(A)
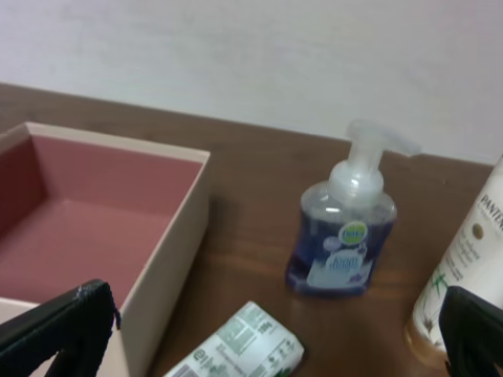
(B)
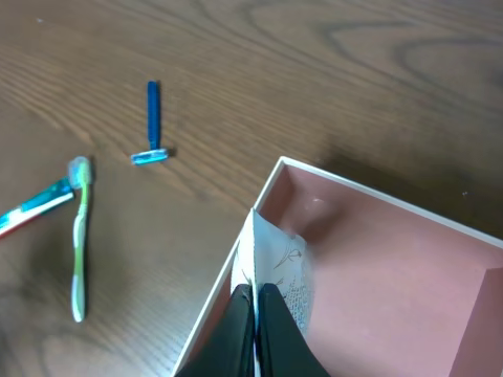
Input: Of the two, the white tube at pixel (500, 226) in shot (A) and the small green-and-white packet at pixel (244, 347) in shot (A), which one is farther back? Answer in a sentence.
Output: Looking at the white tube at pixel (500, 226) in shot (A) and the small green-and-white packet at pixel (244, 347) in shot (A), the one further back is the small green-and-white packet.
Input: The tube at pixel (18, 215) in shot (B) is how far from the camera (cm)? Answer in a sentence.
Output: Looking through the camera, the tube at pixel (18, 215) in shot (B) is about 41.0 cm away.
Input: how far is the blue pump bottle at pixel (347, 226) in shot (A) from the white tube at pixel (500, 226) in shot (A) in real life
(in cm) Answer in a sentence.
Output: In the real scene, the white tube at pixel (500, 226) in shot (A) and the blue pump bottle at pixel (347, 226) in shot (A) are separated by 10.0 cm, point to point.
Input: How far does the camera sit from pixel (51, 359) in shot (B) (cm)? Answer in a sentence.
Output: The distance from the camera to pixel (51, 359) in shot (B) is 36.7 cm.
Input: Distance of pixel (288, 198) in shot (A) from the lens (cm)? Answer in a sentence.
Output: Measured from the camera, pixel (288, 198) in shot (A) is 44.0 cm away.
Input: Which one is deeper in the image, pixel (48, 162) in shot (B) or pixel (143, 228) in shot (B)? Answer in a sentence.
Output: Of the two, pixel (143, 228) in shot (B) and pixel (48, 162) in shot (B), the farther is pixel (48, 162) in shot (B).
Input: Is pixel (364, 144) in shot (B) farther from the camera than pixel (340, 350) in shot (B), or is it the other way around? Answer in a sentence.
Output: Between pixel (364, 144) in shot (B) and pixel (340, 350) in shot (B), the greater distance from the camera belongs to pixel (364, 144) in shot (B).
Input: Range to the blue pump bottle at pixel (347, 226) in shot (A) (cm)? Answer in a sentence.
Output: Relative to the camera, the blue pump bottle at pixel (347, 226) in shot (A) sits at a depth of 25.9 cm.
